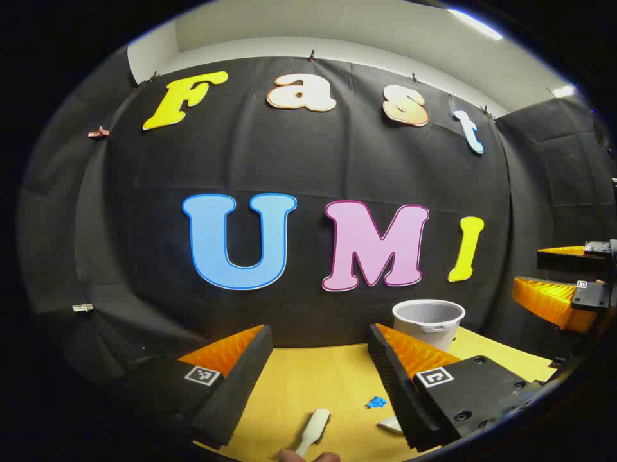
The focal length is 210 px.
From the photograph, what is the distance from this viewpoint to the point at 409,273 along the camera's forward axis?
0.617m

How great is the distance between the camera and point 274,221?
0.557 meters

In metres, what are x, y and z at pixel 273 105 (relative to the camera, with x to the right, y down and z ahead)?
(-0.114, -0.443, 0.523)

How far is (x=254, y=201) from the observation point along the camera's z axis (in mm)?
547

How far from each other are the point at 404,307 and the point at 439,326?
206 mm

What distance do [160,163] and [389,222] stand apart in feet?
2.522

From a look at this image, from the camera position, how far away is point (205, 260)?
544 millimetres

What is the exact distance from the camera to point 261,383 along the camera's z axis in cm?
43.5

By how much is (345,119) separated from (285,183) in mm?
306

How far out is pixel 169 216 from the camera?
52.4cm

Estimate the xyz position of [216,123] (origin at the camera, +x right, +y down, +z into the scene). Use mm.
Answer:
(-292, -382, 515)

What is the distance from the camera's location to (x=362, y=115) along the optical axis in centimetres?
56.2

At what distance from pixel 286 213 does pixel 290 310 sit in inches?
13.23

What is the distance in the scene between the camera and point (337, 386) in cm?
43.0

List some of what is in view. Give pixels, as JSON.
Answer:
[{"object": "white garbage bin", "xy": [428, 320]}, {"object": "small broom", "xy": [312, 432]}, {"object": "dustpan", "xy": [389, 424]}]
